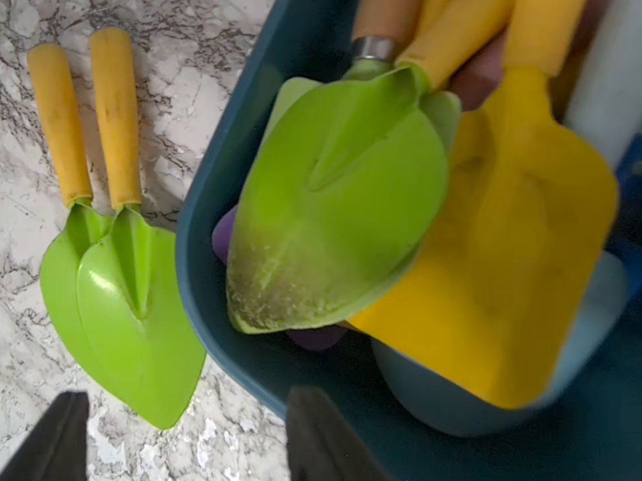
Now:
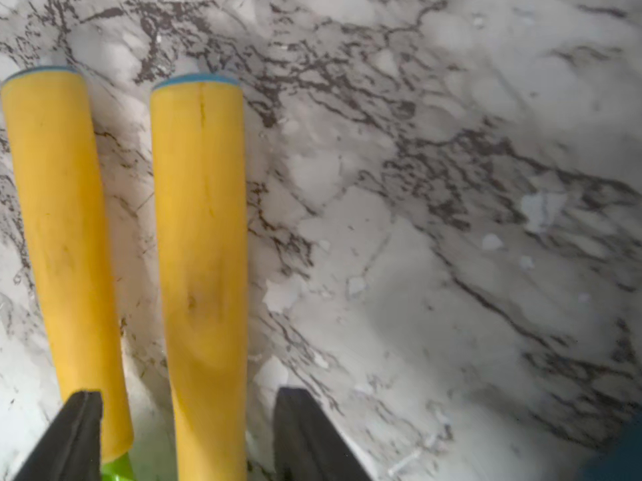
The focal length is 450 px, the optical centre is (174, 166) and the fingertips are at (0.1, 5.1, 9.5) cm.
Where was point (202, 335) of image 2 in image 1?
[112, 124]
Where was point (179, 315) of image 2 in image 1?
[102, 119]
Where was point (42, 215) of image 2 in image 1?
[45, 100]
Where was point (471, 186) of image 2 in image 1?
[228, 52]
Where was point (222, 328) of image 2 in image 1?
[121, 121]
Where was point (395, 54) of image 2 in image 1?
[193, 6]
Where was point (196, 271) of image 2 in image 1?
[108, 102]
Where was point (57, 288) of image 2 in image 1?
[53, 128]
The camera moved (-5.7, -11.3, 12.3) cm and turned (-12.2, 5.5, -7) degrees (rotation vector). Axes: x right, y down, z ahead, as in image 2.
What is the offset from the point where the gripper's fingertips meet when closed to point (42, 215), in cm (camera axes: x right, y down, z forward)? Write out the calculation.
Match in image 1: (45, 100)
Lens distortion: small
With the camera's turn undone = (45, 100) rotated by (12.2, -5.5, 7) degrees = (3, -27)
Shift in y = -27 − 215 = -242 px
Pixels from centre = -27 − 166 = -193 px
Depth = (focal length × move down − pixels from centre × move ahead) ÷ shift = (450 × (-11.3) − (-193) × 12.3) ÷ (-242) = (-5085 − (-2373.9)) ÷ (-242) = -2711.1 ÷ (-242) = 11.2 cm
Right of the camera = (x − centre x) × depth ÷ focal length = (42 − 174) × 11.2 ÷ 450 = -3.3 cm
Down from the camera = (y − centre y) × depth ÷ focal length = (215 − 166) × 11.2 ÷ 450 = 1.2 cm
From the fingertips = (right, down, depth) − fingertips = (-3.3, 1.2, 11.2) − (0.1, 5.1, 9.5) = (-3.4, -3.9, 1.7) cm
Between the fingers? no
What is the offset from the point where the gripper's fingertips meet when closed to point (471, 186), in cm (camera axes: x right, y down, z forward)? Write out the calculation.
Match in image 1: (228, 52)
Lens distortion: small
With the camera's turn undone = (228, 52) rotated by (12.2, -5.5, 7) degrees = (208, -50)
Shift in x = 208 − 471 = -263 px
Pixels from centre = 208 − 174 = 34 px
Depth = (focal length × move right − pixels from centre × move ahead) ÷ shift = (450 × (-5.7) − 34 × 12.3) ÷ (-263) = (-2565 − 418.2) ÷ (-263) = -2983.2 ÷ (-263) = 11.3 cm
Right of the camera = (x − centre x) × depth ÷ focal length = (471 − 174) × 11.3 ÷ 450 = 7.5 cm
Down from the camera = (y − centre y) × depth ÷ focal length = (186 − 166) × 11.3 ÷ 450 = 0.5 cm
From the fingertips = (right, down, depth) − fingertips = (7.5, 0.5, 11.3) − (0.1, 5.1, 9.5) = (7.4, -4.6, 1.8) cm
Between the fingers? no
